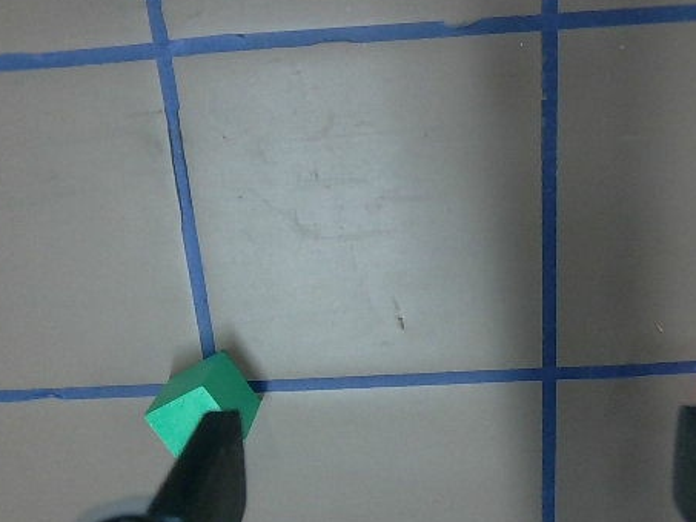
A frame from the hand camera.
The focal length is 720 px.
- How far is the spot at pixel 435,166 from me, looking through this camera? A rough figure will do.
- 456 millimetres.
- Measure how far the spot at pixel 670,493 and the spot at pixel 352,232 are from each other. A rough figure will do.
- 305 millimetres.
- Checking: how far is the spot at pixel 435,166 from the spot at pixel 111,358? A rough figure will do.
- 267 millimetres.
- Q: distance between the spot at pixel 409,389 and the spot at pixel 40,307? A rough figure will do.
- 263 millimetres.
